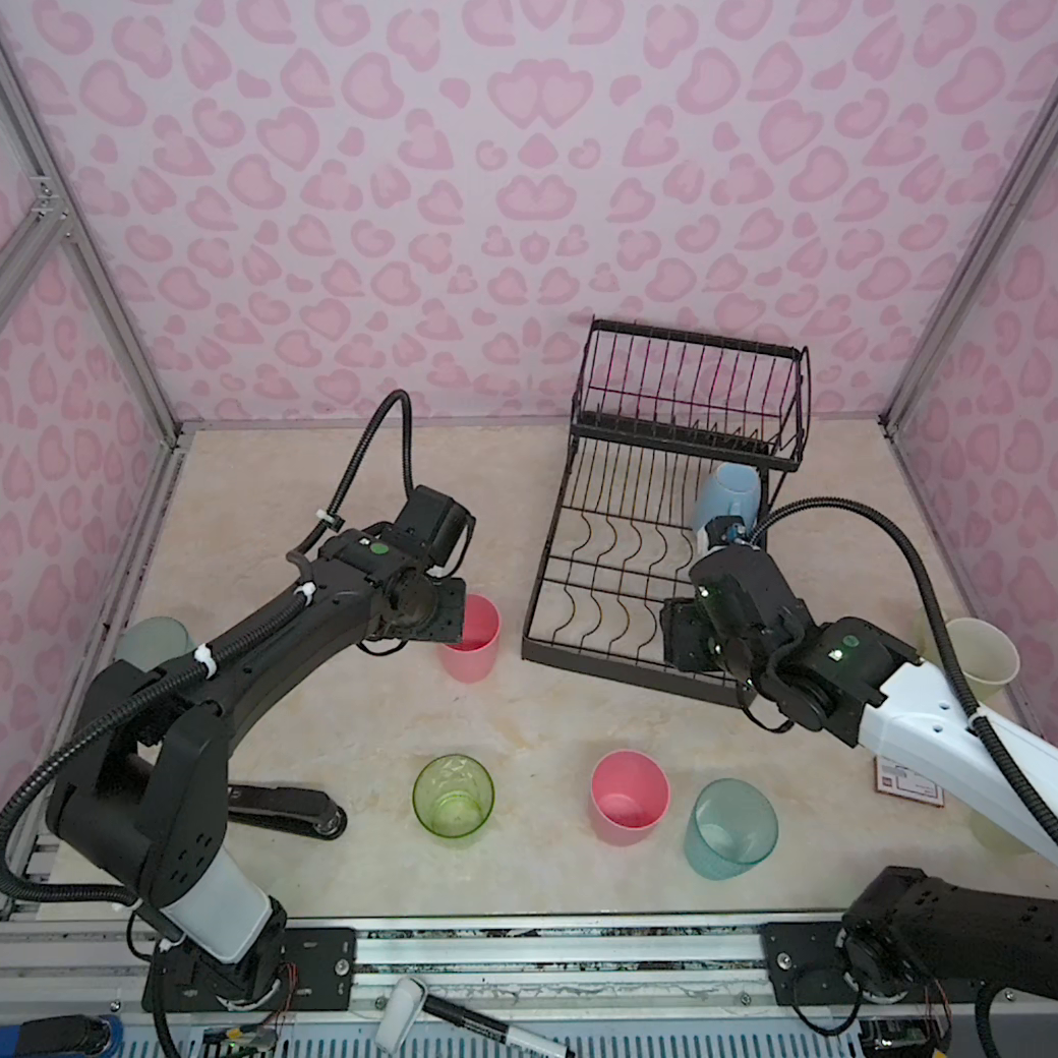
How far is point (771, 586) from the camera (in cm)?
60.0
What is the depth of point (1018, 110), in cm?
89.3
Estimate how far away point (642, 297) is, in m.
1.10
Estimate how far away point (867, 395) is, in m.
1.24
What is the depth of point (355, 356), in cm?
116.8
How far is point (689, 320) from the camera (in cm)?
113.0
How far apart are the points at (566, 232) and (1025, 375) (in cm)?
62.6
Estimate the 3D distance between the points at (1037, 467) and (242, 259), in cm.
107.5
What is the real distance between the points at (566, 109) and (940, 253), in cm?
56.0
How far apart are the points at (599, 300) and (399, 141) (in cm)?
35.1
